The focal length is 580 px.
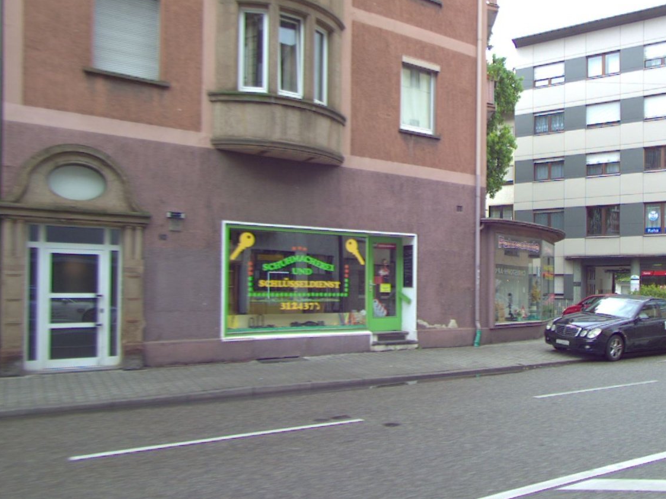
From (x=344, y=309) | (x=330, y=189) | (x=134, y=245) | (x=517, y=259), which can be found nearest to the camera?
(x=134, y=245)

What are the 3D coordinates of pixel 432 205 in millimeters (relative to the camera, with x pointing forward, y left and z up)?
(14163, -2438, 1042)

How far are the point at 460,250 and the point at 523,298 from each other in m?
5.52

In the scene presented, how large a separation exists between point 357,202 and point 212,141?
3.36 m

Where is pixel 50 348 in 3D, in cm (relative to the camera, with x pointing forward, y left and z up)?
(1071, 481, -166)

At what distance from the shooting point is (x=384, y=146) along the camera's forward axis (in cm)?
1362

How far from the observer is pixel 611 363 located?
1147cm

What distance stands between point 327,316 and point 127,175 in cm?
501

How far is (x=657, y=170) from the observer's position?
33.3m

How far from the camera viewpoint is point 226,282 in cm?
1289

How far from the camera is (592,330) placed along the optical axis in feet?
41.9

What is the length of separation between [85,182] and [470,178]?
8.69m

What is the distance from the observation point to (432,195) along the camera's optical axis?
14173 mm

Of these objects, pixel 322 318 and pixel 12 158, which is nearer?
pixel 12 158

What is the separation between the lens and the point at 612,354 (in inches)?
508

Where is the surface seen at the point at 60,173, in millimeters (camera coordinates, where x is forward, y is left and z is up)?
(10861, 4638, 1244)

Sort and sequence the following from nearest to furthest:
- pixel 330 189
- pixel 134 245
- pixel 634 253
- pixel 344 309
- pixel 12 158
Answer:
pixel 12 158 → pixel 134 245 → pixel 330 189 → pixel 344 309 → pixel 634 253

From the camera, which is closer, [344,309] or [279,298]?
[279,298]

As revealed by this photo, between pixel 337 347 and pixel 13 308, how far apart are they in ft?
19.5

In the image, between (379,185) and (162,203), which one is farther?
(379,185)

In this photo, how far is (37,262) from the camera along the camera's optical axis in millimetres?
10658

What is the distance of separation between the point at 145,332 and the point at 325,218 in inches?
167

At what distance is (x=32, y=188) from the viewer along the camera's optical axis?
1043 centimetres
